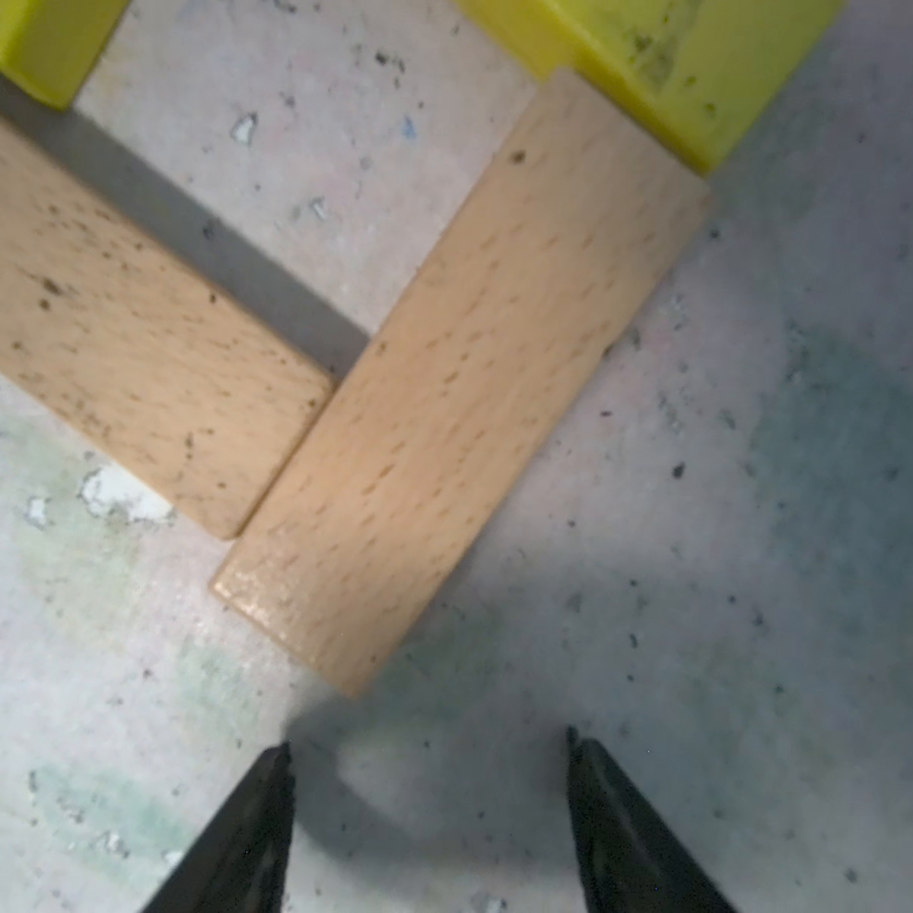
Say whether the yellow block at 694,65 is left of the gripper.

No.

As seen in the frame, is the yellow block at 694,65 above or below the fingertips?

Above.

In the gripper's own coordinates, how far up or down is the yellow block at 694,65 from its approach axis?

Up by 10.4 cm.

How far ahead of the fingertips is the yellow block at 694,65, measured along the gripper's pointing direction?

2.8 cm.

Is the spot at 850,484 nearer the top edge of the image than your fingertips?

Yes.

